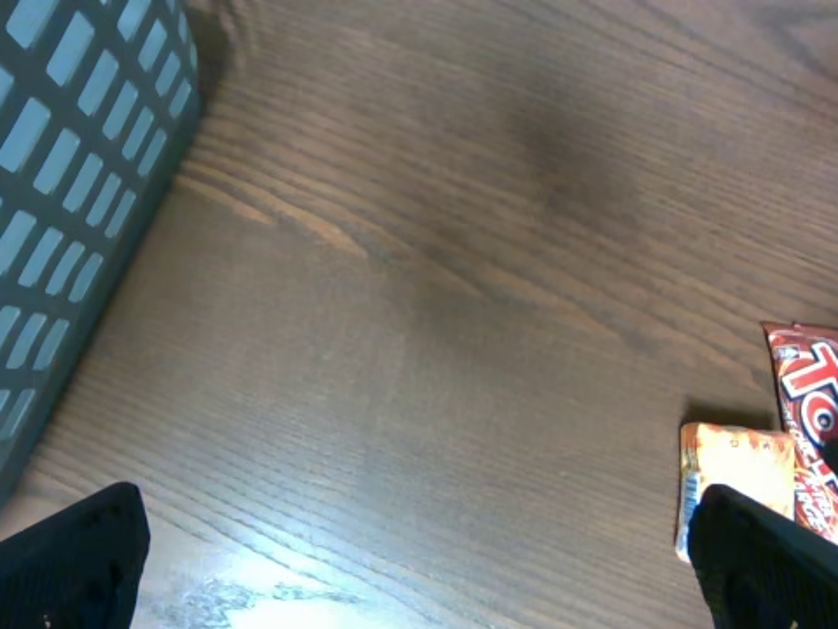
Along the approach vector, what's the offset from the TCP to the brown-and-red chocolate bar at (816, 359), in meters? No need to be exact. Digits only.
0.22
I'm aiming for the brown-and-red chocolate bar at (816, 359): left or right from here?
right
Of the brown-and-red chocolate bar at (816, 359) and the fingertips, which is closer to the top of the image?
the brown-and-red chocolate bar at (816, 359)
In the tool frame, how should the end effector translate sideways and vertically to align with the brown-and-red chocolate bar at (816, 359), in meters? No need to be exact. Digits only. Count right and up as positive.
(0.24, -0.10)
